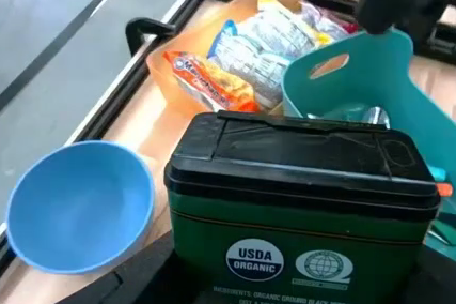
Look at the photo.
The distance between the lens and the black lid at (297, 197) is 0.067 meters.
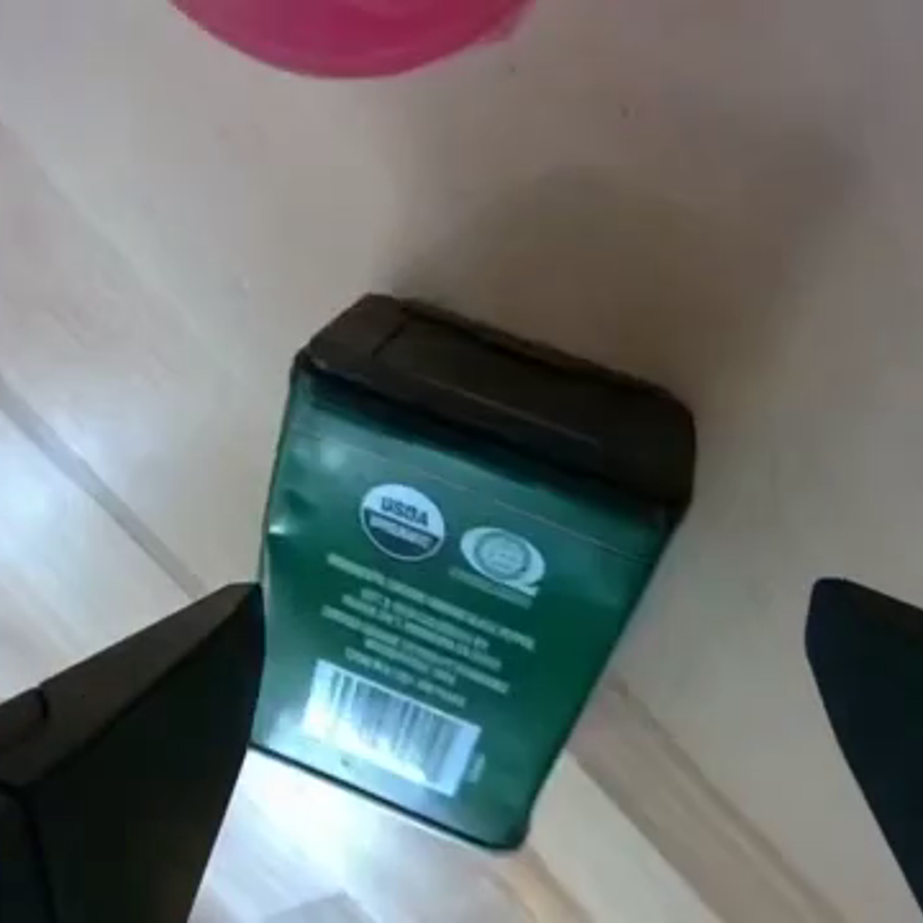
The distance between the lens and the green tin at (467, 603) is 0.124 meters.
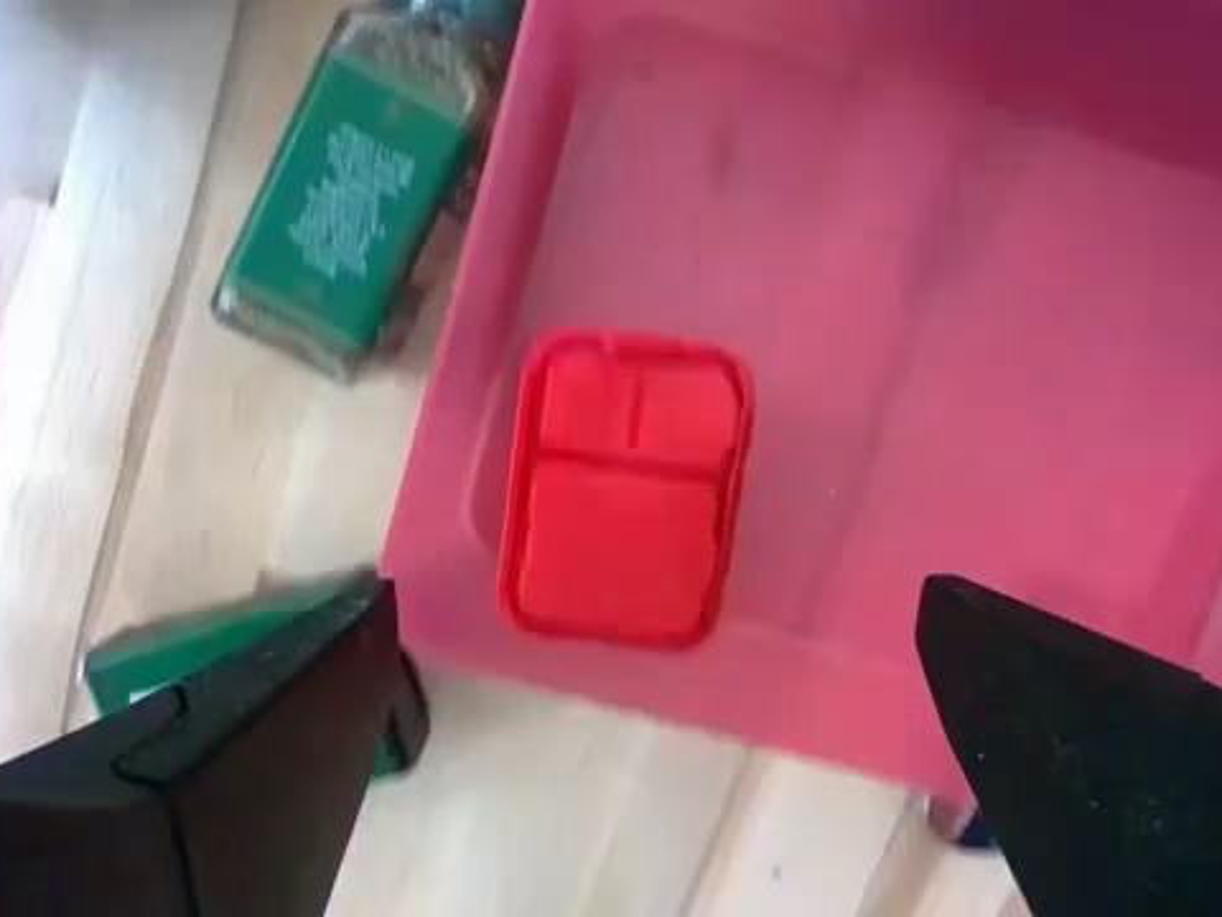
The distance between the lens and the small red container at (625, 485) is 0.167 meters.
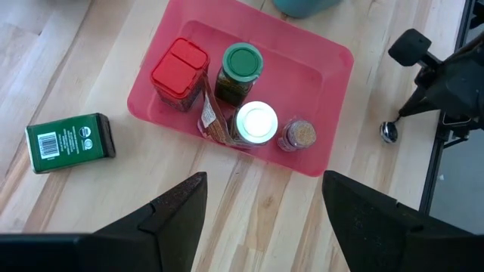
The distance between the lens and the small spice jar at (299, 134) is 0.317 meters.
